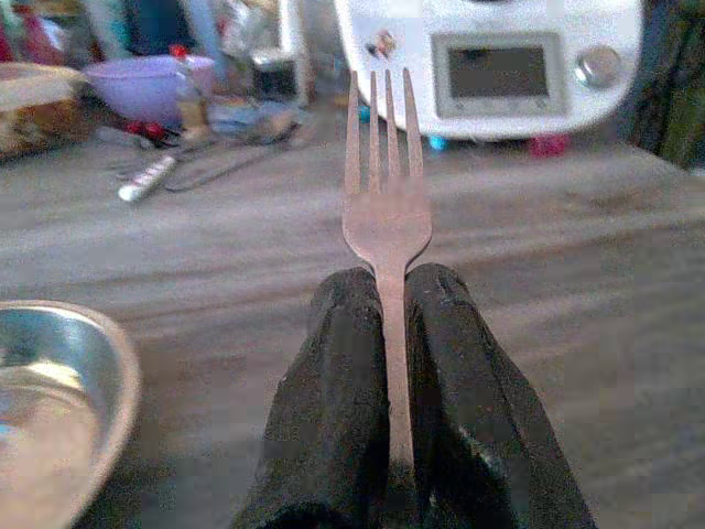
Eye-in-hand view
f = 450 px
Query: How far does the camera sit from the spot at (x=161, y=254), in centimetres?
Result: About 27.0 centimetres.
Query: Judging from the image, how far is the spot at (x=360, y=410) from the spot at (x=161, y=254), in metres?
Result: About 0.243 metres.
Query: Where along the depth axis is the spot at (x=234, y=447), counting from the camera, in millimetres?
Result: About 157 millimetres.
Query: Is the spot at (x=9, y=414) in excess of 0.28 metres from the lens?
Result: no
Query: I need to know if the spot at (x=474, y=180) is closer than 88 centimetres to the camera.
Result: yes
